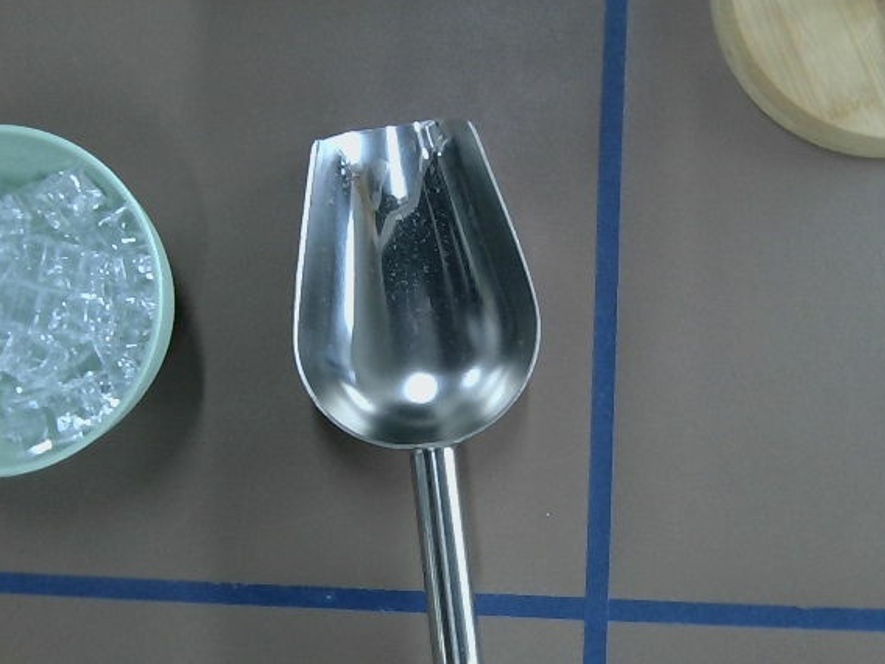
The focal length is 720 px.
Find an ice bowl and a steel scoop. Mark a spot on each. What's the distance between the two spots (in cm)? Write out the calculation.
Ice bowl: at (167, 293), depth ~ 28.0 cm
Steel scoop: at (416, 309), depth ~ 29.6 cm
Difference across the image ~ 9.7 cm
Depth difference = 29.6 - 28.0 = 1.6 cm
Distance = sqrt(difference across the image**2 + depth difference**2) = sqrt(9.7**2 + 1.6**2) = 9.8 cm
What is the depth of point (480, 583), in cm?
31.9
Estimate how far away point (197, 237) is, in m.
0.328
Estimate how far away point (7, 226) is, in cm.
29.7
